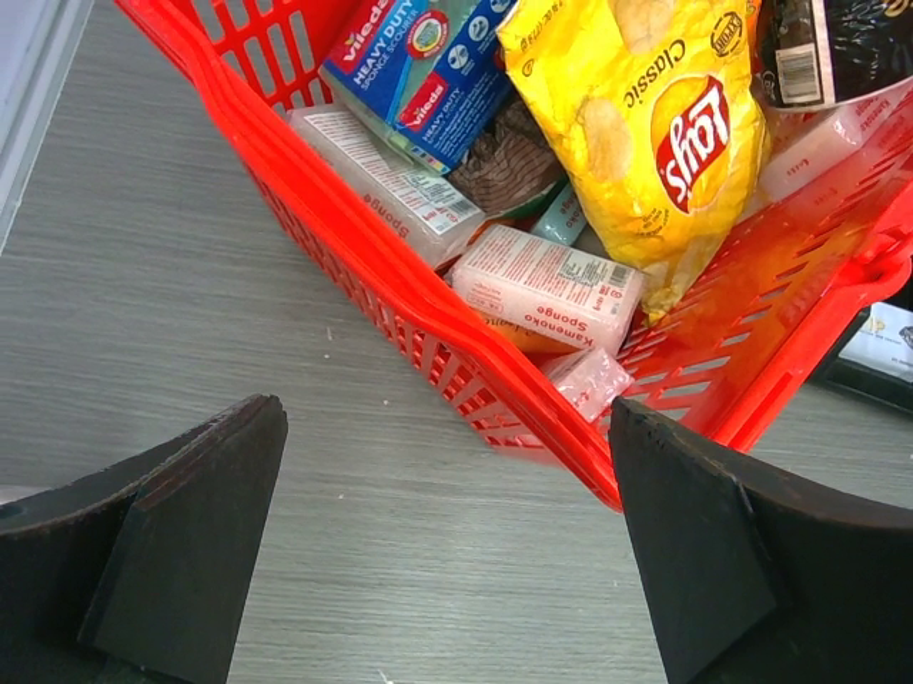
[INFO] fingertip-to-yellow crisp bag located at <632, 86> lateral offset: 105 mm to the right.
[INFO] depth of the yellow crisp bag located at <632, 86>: 319 mm.
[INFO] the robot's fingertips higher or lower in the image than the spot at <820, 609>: Higher.
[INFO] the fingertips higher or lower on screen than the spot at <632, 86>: Lower.
